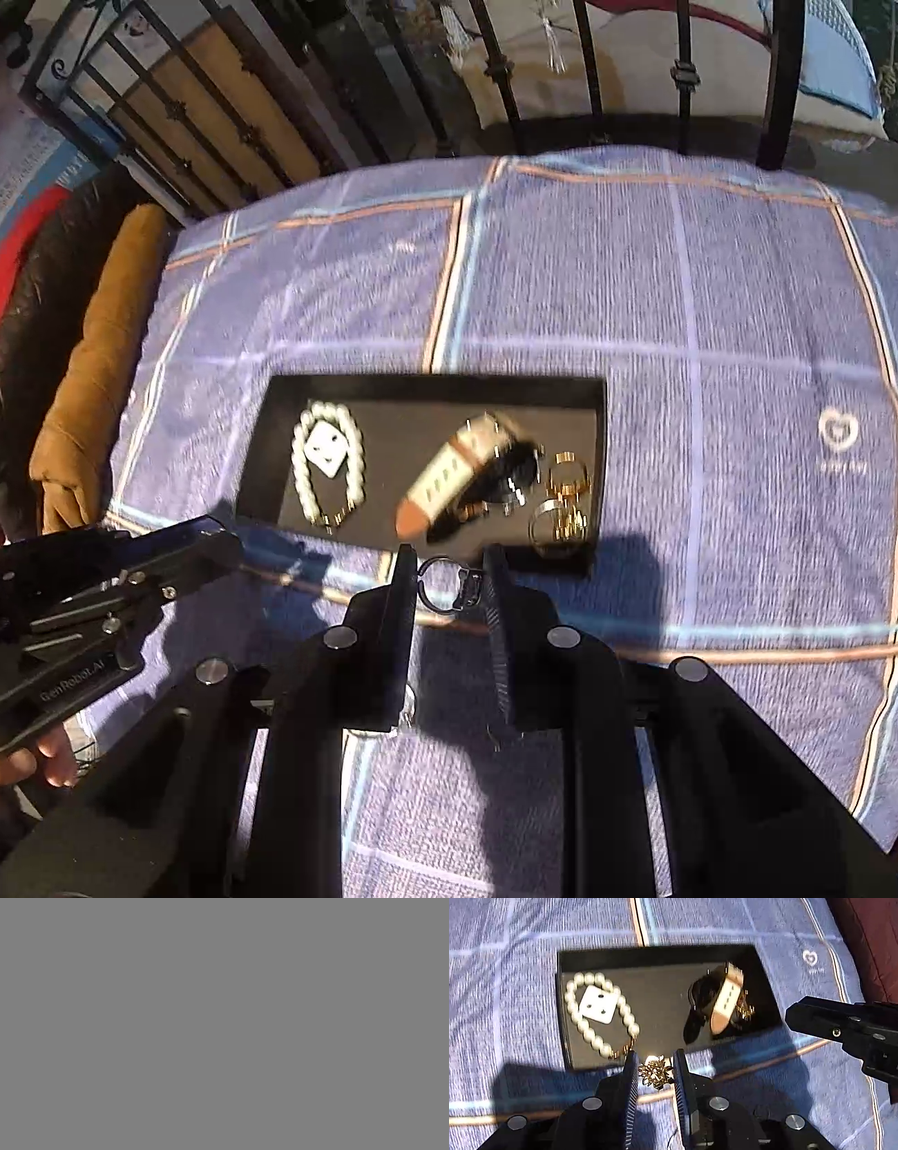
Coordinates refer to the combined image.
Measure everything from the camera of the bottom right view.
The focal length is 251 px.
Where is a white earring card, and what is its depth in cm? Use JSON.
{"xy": [598, 1005], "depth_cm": 21.2}
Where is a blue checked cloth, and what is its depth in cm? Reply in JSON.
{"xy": [494, 962], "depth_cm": 19.6}
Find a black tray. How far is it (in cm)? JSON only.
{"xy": [657, 956], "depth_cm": 22.9}
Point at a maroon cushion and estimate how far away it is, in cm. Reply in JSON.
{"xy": [868, 937], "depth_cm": 32.6}
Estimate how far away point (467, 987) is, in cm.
17.8
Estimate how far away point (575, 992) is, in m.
0.212
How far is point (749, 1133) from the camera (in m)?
0.062
